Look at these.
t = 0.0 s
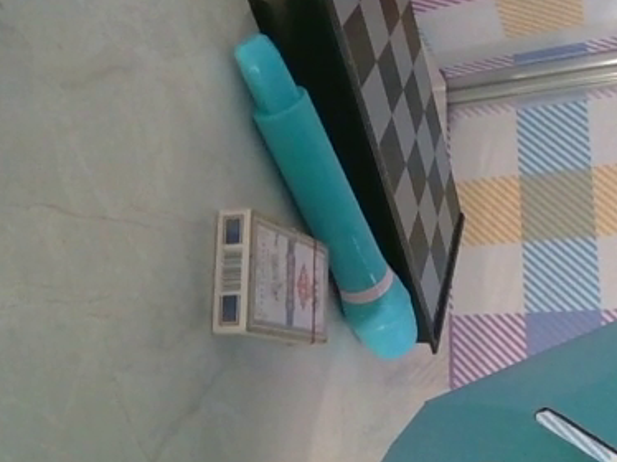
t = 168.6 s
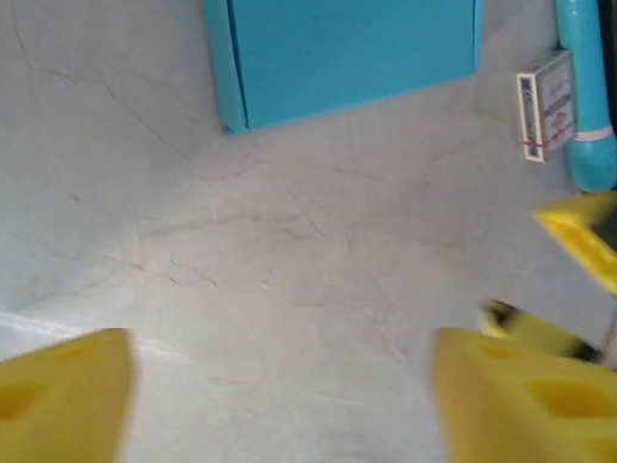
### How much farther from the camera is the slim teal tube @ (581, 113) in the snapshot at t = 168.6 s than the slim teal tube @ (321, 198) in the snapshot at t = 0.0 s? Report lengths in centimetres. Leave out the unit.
8.4

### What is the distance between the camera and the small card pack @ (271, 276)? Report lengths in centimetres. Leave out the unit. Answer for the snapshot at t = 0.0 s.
32.1

